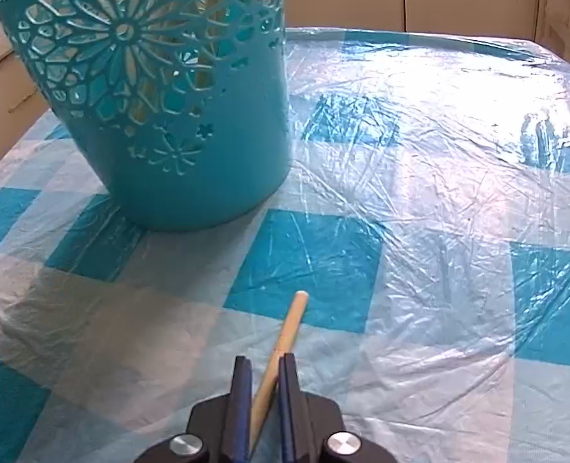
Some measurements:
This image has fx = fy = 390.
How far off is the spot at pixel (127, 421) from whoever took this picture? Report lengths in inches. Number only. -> 4.7
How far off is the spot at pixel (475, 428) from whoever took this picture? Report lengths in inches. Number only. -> 4.0
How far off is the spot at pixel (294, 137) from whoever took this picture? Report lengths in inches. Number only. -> 8.7
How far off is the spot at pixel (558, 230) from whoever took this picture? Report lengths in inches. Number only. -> 5.8
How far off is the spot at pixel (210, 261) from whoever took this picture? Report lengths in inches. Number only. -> 6.5
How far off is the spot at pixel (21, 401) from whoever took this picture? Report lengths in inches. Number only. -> 5.0
